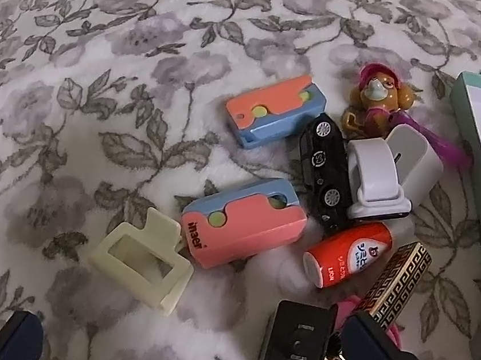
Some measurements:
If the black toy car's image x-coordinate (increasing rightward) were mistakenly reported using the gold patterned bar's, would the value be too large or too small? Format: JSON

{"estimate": "too large"}

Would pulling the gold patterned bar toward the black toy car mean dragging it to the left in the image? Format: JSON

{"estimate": "yes"}

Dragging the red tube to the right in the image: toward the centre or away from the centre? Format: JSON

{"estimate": "away from the centre"}

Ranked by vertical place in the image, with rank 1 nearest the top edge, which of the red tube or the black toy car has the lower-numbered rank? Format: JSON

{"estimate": "the black toy car"}

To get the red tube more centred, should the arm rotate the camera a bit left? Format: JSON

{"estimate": "no"}

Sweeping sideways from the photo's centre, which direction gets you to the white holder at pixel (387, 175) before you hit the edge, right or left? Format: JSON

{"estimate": "right"}

